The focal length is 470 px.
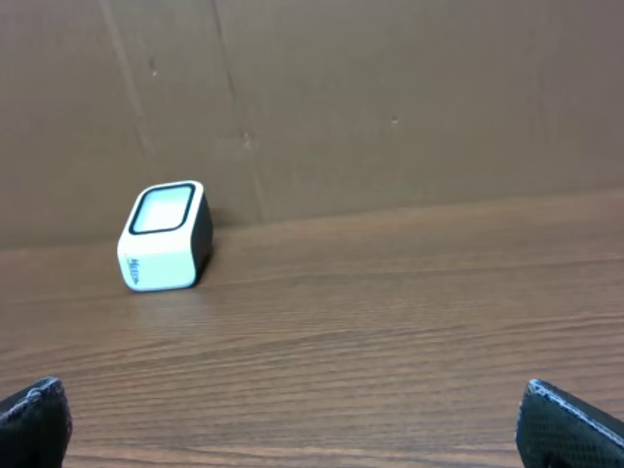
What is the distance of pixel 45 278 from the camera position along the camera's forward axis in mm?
613

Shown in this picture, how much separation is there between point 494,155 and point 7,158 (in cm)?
69.1

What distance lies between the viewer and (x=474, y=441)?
0.966 feet

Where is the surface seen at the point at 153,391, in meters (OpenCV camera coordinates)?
(-0.131, 0.131, 0.378)

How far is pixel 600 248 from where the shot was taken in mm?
468

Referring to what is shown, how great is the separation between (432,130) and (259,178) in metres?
0.234

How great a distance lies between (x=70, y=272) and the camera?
0.614 metres

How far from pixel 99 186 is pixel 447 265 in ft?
1.652

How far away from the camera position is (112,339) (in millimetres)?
454

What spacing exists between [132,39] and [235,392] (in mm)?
462

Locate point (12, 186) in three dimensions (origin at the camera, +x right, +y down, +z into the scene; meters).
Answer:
(-0.465, -0.073, 0.695)

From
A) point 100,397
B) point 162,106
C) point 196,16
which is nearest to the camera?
point 100,397

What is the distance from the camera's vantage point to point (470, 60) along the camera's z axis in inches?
21.38

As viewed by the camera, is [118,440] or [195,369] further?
[195,369]

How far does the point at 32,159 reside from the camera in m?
0.669

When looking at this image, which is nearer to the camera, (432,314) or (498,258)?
(432,314)

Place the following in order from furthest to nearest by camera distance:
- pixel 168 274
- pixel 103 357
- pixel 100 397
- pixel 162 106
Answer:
pixel 162 106
pixel 168 274
pixel 103 357
pixel 100 397

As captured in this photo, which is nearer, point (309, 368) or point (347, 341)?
point (309, 368)

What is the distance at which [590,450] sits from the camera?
7.4cm

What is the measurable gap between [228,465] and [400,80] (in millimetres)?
454

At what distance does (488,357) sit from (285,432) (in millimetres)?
163

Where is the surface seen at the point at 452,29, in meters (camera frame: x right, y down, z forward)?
(0.159, -0.232, 0.531)

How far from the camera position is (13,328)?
50.5cm
